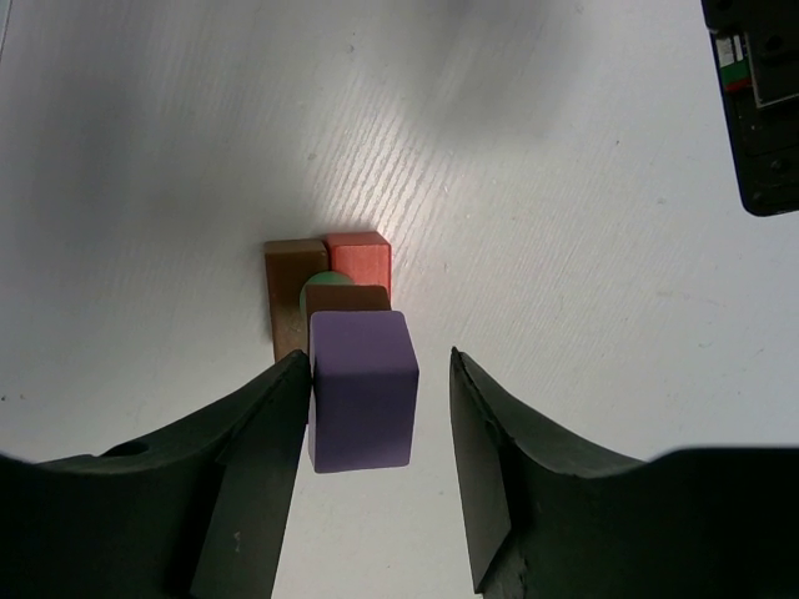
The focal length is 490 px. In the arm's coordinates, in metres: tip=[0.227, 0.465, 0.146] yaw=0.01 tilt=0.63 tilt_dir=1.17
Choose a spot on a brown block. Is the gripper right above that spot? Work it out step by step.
Brown block: at (322, 298)
Spot straight below the gripper: (379, 361)
Offset right in the picture ≈ -0.013 m
Offset up in the picture ≈ 0.011 m
Picture right, in the arm's axes = (cos(yaw), sin(yaw)) = (cos(0.01), sin(0.01)) = (1.000, 0.010)
Picture up, in the arm's axes = (-sin(yaw), cos(yaw)) = (-0.010, 1.000)
Move = offset right × picture right + offset up × picture up = -0.013 × (1.000, 0.010) + 0.011 × (-0.010, 1.000) = (-0.013, 0.011) m
New position = tip + move = (0.227, 0.465) + (-0.013, 0.011) = (0.214, 0.476) m
Length of the move = √((-0.013)² + 0.011²) = 0.017 m
Lined up (within 0.02 m)? 0.017 < 0.02, so yes
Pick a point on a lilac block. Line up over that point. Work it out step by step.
Lilac block: at (365, 365)
Spot straight below the gripper: (379, 361)
Offset right in the picture ≈ -0.006 m
Offset up in the picture ≈ 0.002 m
Picture right, in the arm's axes = (cos(yaw), sin(yaw)) = (cos(0.01), sin(0.01)) = (1.000, 0.010)
Picture up, in the arm's axes = (-sin(yaw), cos(yaw)) = (-0.010, 1.000)
Move = offset right × picture right + offset up × picture up = -0.006 × (1.000, 0.010) + 0.002 × (-0.010, 1.000) = (-0.006, 0.002) m
New position = tip + move = (0.227, 0.465) + (-0.006, 0.002) = (0.221, 0.467) m
Length of the move = √((-0.006)² + 0.002²) = 0.006 m
Lined up before moving (within 0.02 m)? 0.006 < 0.02, so yes
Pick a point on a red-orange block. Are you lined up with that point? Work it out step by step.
Red-orange block: at (358, 255)
Spot straight below the gripper: (379, 361)
Offset right in the picture ≈ 0.013 m (measured parallel to the ground, though from here the point appears left of the landing spot)
Offset up in the picture ≈ 0.011 m
Picture right, in the arm's axes = (cos(yaw), sin(yaw)) = (cos(0.01), sin(0.01)) = (1.000, 0.010)
Picture up, in the arm's axes = (-sin(yaw), cos(yaw)) = (-0.010, 1.000)
Move = offset right × picture right + offset up × picture up = 0.013 × (1.000, 0.010) + 0.011 × (-0.010, 1.000) = (0.013, 0.011) m
New position = tip + move = (0.227, 0.465) + (0.013, 0.011) = (0.240, 0.476) m
Length of the move = √(0.013² + 0.011²) = 0.017 m
Lined up (within 0.02 m)? 0.017 < 0.02, so yes
